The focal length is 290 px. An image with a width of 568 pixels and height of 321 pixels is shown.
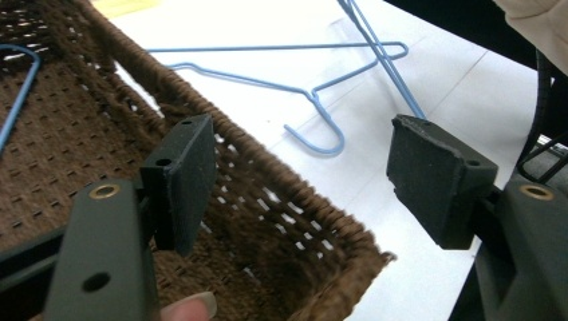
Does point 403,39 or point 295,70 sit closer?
point 295,70

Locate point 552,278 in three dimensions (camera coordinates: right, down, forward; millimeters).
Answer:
(46, 20, 49)

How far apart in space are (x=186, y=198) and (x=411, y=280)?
211mm

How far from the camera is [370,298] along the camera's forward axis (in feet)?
0.704

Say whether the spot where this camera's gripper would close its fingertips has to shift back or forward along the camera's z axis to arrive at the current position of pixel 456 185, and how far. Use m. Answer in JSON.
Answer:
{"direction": "back", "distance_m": 0.029}

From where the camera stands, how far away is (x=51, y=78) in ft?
0.967

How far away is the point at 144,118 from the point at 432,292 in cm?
25.8

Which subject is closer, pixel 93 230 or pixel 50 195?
pixel 93 230

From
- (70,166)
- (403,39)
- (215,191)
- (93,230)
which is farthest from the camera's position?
(403,39)

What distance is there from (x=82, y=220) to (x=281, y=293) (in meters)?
0.156

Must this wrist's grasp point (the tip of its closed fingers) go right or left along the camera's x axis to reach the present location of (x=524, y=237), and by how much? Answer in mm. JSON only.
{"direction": "right", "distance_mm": 44}

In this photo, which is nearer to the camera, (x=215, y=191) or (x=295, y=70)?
(x=215, y=191)

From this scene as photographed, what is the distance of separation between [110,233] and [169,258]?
0.163 meters

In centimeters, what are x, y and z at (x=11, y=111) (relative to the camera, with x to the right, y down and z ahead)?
(-24.3, -4.4, 25.8)

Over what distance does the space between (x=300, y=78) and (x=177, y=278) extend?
0.270 metres

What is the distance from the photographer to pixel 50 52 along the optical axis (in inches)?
12.21

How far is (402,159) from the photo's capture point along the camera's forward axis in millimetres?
105

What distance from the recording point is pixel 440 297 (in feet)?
0.733

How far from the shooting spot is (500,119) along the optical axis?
1.249 feet

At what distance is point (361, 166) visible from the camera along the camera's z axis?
11.56 inches

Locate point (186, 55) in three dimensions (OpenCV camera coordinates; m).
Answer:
(-0.122, -0.132, 0.363)

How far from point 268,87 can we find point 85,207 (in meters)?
0.298

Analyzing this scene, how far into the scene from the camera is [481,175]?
0.248ft

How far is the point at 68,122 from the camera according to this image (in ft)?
0.875

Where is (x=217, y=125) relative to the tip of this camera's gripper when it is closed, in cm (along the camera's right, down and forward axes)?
(-3.9, -1.4, 4.1)

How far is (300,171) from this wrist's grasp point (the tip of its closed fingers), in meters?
0.171

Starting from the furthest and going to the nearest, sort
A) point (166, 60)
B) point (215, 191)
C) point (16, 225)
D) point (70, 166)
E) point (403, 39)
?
point (403, 39) → point (166, 60) → point (70, 166) → point (16, 225) → point (215, 191)
